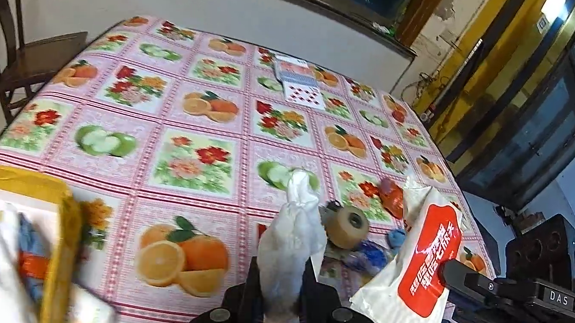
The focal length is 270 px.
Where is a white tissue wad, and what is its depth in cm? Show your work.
Location: (293, 241)
Edges: (256, 255), (319, 269)
Size in the image = sqrt((319 - 256)^2 + (269 - 255)^2) = 65 px
True size: about 2.6 cm
Depth = focal length * true size / size in the image = 270 * 2.6 / 65 = 10.8 cm
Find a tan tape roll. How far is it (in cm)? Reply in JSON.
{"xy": [346, 226], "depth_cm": 21.0}
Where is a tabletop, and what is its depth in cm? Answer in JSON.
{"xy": [190, 121], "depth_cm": 34.8}
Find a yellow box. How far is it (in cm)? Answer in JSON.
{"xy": [59, 241], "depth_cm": 14.2}
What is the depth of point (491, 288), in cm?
13.1
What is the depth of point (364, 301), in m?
0.13
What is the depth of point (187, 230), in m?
0.25
